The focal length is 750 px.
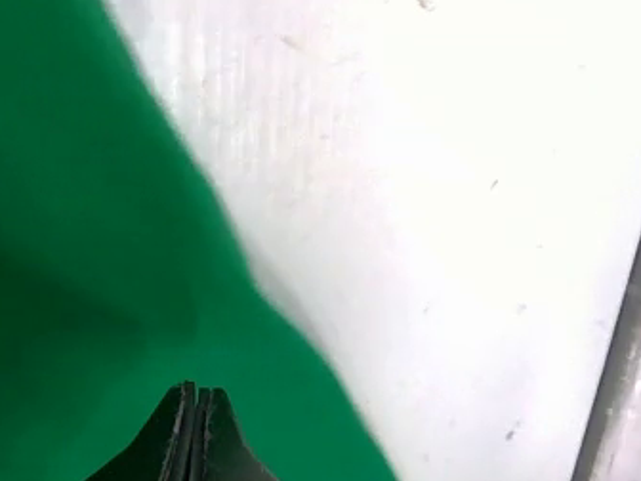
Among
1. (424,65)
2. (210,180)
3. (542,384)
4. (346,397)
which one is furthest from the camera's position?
(542,384)

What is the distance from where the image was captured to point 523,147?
214 millimetres

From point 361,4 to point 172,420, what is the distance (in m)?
0.096

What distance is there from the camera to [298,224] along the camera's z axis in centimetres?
17.6

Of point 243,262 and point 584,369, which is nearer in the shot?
point 243,262

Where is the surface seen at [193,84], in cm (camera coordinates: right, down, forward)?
(-2.5, -3.0, 14.7)

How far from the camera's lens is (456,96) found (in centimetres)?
19.1

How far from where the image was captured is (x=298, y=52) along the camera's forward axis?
6.24 inches

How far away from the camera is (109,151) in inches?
5.46

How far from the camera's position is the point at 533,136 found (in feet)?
0.702

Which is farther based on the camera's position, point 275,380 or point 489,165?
point 489,165

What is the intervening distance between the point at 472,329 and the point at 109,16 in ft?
0.481

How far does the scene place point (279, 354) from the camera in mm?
184

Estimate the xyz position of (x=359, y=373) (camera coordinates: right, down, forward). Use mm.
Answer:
(11, 37, 210)

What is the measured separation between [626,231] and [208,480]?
208mm

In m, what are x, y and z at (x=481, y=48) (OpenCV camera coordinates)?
(0.038, -0.045, 0.189)

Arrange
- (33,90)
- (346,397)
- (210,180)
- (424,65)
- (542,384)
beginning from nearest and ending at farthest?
(33,90)
(210,180)
(424,65)
(346,397)
(542,384)

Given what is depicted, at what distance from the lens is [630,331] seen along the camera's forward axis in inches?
11.32

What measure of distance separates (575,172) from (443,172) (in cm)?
5.4

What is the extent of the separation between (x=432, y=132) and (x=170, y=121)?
2.80 inches

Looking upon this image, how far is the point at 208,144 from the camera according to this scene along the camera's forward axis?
154 millimetres

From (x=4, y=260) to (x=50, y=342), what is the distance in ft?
0.069

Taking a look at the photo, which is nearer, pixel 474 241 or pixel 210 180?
pixel 210 180
